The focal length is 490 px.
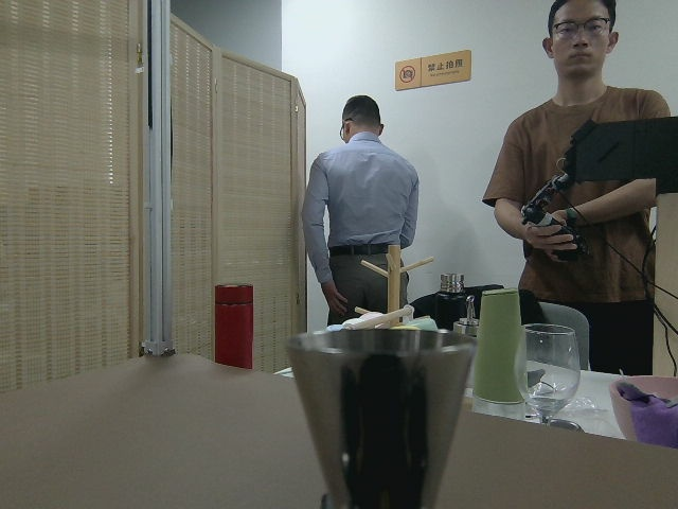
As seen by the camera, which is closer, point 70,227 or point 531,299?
point 70,227

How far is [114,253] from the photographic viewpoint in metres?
1.28

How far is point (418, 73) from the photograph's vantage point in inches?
101.57

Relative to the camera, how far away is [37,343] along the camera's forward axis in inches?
44.78

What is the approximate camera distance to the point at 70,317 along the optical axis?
3.920ft

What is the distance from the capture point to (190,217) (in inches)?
60.91

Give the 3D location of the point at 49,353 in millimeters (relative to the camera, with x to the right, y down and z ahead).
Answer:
(-685, 227, 1159)

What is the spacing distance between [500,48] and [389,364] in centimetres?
260.1

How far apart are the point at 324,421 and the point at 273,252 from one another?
69.99 inches

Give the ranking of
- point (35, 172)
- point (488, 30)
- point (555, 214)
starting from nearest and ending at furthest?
point (35, 172), point (555, 214), point (488, 30)

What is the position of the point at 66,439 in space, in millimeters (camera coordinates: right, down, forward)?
(-274, 182, 491)

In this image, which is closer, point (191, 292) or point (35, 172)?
point (35, 172)

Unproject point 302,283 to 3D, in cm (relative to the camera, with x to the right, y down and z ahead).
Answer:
(-15.5, 10.9, 205.1)

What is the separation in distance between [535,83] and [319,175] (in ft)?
3.88

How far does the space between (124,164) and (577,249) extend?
1211 mm

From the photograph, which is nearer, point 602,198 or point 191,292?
point 602,198

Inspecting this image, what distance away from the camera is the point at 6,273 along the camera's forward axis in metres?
1.08

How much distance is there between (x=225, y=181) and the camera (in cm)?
170.9

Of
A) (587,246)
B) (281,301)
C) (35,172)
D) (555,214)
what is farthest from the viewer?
(281,301)

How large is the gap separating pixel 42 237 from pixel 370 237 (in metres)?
1.15

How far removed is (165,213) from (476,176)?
1958 mm

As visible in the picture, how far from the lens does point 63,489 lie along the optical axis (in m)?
0.40

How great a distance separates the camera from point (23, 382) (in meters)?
1.12
